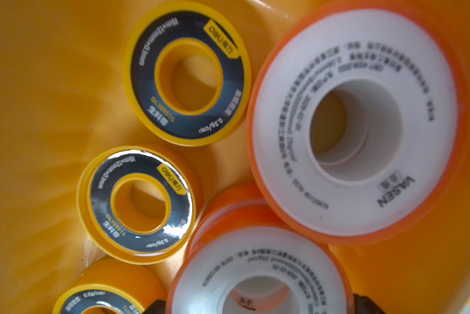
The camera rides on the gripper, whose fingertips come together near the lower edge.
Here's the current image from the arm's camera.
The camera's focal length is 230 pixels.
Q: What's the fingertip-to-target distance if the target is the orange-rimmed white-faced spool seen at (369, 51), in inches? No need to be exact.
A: Straight-line range from the fingertips to the orange-rimmed white-faced spool seen at (369, 51): 4in.
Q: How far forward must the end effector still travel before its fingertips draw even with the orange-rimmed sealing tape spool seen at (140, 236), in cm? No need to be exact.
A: Measured along the approach axis, the fingertips are short of the orange-rimmed sealing tape spool seen at (140, 236) by 3cm.
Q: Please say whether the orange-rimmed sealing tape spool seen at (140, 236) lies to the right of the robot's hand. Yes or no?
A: No
